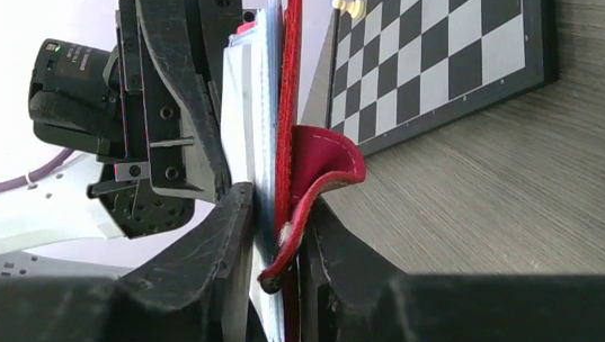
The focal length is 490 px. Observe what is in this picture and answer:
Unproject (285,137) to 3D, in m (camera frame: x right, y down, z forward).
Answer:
(-0.004, -0.009, 0.125)

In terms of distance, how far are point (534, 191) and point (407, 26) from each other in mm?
196

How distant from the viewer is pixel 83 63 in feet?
1.00

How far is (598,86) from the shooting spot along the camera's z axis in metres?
0.26

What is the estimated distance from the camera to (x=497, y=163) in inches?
12.83

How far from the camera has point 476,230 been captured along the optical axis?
0.34 metres

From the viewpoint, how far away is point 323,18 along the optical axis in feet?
2.42

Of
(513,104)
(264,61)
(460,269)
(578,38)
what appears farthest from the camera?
(460,269)

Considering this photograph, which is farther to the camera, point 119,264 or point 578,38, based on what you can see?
point 119,264

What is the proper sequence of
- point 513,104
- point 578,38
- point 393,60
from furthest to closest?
point 393,60
point 513,104
point 578,38

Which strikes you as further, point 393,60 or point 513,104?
point 393,60

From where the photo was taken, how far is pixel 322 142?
0.417ft

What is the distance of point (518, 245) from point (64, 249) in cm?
71.1

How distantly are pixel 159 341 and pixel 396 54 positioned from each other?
419 mm

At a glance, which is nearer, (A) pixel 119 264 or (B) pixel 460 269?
(B) pixel 460 269

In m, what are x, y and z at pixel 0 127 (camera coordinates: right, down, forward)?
(-0.441, -0.063, 0.688)

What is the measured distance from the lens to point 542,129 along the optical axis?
29.3 cm

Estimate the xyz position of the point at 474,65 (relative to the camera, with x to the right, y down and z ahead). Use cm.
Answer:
(11.6, -7.2, 32.9)

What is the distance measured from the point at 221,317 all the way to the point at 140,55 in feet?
0.64

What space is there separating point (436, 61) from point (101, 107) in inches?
9.64

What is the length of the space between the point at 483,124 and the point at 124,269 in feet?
2.16

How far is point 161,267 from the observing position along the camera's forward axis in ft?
0.27

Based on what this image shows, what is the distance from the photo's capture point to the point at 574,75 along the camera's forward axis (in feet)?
0.91
